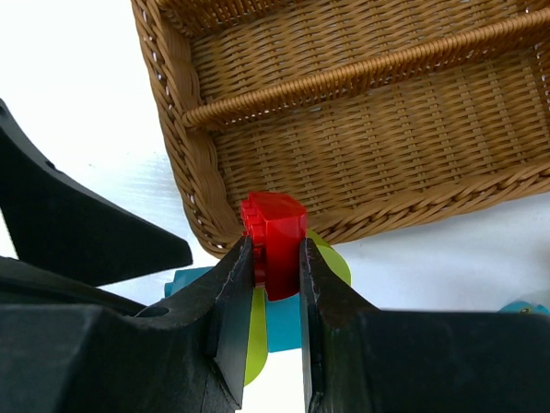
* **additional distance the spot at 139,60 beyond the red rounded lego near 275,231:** 7.0 inches
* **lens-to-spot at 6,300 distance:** 3.9 inches
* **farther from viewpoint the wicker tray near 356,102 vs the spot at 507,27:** the wicker tray near 356,102
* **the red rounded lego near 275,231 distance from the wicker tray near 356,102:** 7.0 inches
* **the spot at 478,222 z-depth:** 10.8 inches
